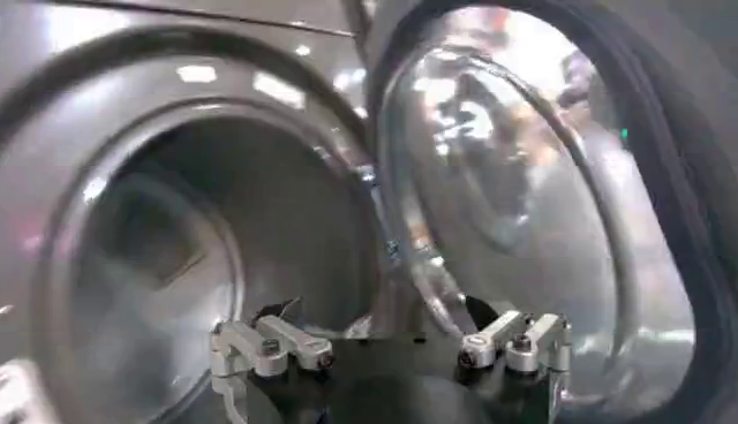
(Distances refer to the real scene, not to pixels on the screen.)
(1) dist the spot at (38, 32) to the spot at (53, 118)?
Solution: roughly 6.5 cm
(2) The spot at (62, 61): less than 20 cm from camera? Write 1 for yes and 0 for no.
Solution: 0
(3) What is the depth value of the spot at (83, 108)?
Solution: 33.5 cm.
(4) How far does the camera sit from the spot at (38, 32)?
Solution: It's roughly 30.1 cm from the lens.
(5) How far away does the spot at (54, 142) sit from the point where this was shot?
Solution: Roughly 31.5 cm from the viewpoint.
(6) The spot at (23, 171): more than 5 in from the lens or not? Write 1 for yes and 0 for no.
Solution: 1
